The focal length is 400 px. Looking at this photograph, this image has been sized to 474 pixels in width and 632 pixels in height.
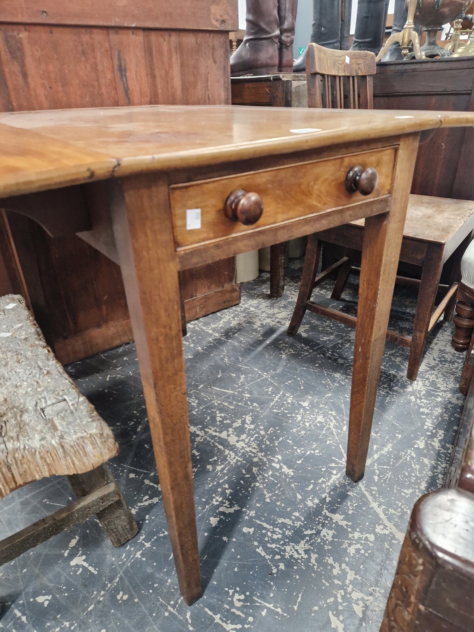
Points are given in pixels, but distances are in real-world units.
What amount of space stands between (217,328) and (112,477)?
103cm

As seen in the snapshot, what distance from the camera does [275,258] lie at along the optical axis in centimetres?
207

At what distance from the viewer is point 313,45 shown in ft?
4.62

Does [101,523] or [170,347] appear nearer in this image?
[170,347]

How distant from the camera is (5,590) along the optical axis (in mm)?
921

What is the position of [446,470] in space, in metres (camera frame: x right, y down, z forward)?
(0.61, 0.45, 1.18)

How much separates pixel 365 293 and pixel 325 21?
2.47 meters

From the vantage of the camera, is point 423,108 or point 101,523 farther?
point 423,108

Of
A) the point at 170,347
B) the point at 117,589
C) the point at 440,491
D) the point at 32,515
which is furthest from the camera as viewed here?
the point at 32,515

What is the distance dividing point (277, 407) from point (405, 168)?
2.97 feet

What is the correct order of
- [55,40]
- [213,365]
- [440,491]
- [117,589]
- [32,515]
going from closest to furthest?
[440,491] → [117,589] → [32,515] → [55,40] → [213,365]

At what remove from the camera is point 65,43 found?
1.31 metres

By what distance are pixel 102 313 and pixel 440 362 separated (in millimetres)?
1432

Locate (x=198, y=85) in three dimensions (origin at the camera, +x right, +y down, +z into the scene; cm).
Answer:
(-16, -94, 164)

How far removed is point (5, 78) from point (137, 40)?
47 centimetres

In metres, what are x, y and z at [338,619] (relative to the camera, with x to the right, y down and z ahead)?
(0.22, 0.65, 0.86)

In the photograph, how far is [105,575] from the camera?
3.10 feet

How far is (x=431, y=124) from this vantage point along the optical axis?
0.75 m

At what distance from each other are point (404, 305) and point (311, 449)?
3.90ft

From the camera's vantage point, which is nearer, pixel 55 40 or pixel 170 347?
pixel 170 347

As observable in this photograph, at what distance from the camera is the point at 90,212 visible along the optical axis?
2.15 feet

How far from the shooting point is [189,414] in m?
1.45

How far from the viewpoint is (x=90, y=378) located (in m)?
1.60
